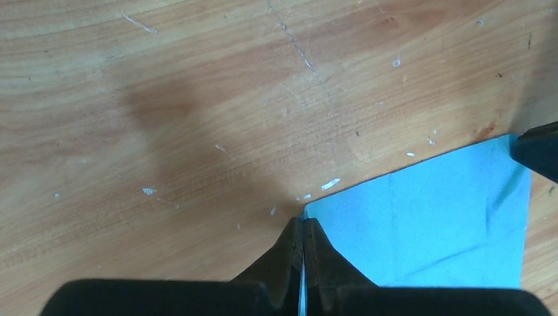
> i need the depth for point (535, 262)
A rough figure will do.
About 8 in
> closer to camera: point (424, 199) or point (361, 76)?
Point (361, 76)
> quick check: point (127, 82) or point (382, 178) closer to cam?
Point (127, 82)
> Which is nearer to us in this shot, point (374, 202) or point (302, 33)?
Point (302, 33)
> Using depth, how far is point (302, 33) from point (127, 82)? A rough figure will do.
About 2 in
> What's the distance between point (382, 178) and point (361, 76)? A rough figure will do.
About 2 in
